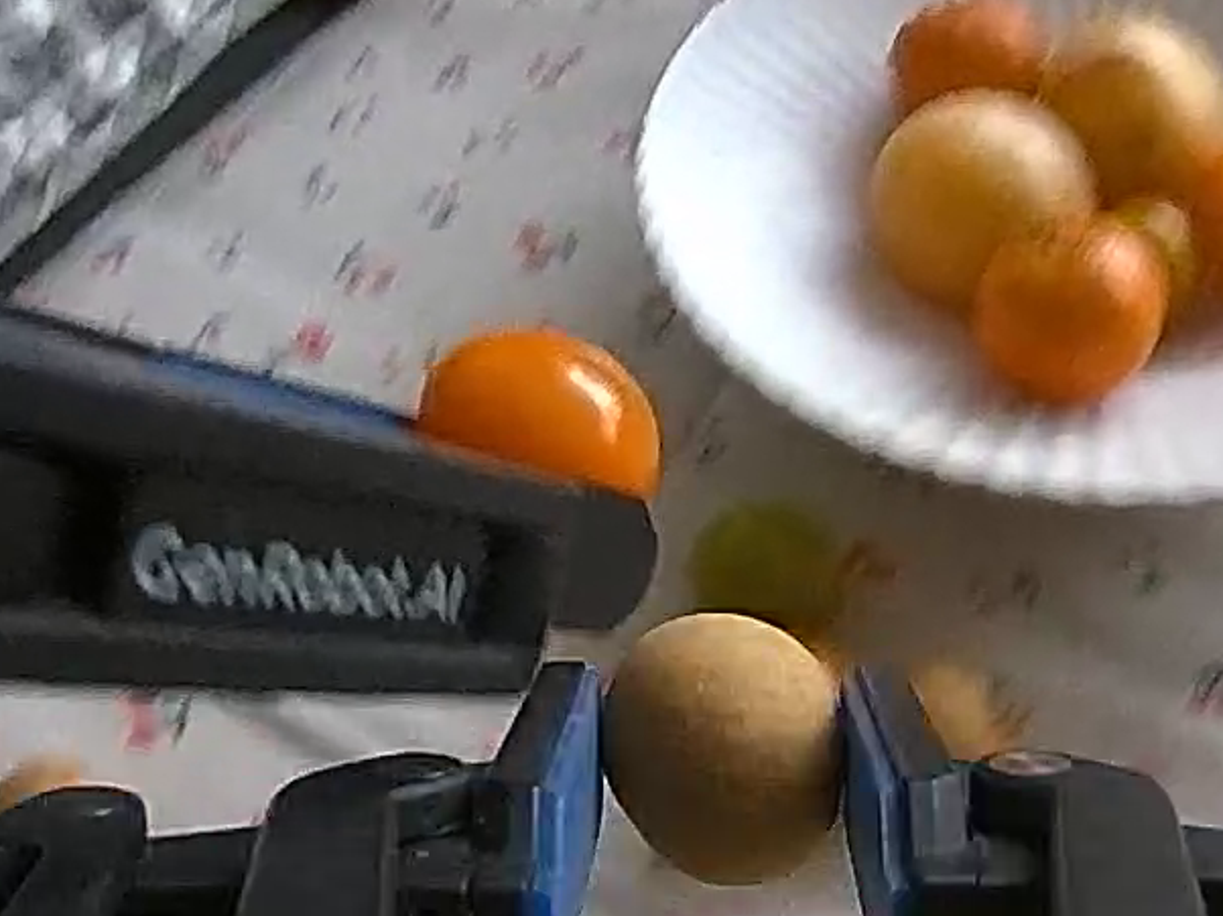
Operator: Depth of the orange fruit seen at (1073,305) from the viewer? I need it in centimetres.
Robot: 28.6 cm
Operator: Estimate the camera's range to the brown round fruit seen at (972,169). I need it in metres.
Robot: 0.316 m
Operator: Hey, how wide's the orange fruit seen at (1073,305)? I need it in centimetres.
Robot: 3.9 cm
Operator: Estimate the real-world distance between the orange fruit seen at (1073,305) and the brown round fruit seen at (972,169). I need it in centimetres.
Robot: 4.5 cm
